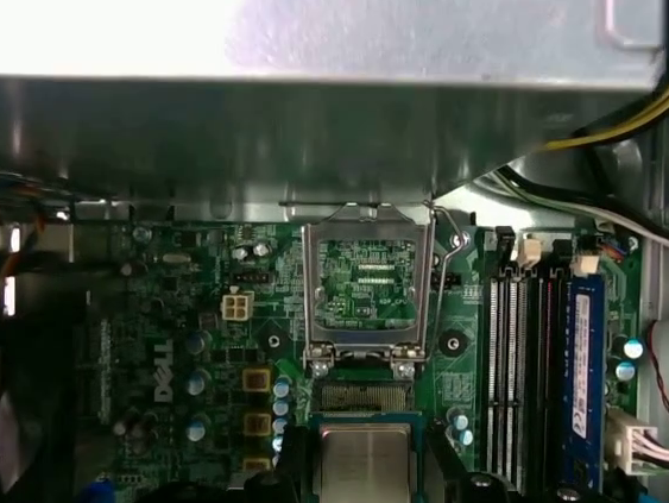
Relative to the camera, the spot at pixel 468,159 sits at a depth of 10.1 cm.
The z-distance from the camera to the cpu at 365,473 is 14.9 cm.
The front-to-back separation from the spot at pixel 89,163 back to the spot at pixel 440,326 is 8.3 cm.
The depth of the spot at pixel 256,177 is 13.2 cm.
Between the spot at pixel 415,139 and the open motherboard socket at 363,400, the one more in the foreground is the spot at pixel 415,139.
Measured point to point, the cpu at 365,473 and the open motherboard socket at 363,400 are 4.5 cm apart.
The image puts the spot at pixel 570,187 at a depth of 20.6 cm.
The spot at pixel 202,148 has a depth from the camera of 9.5 cm.
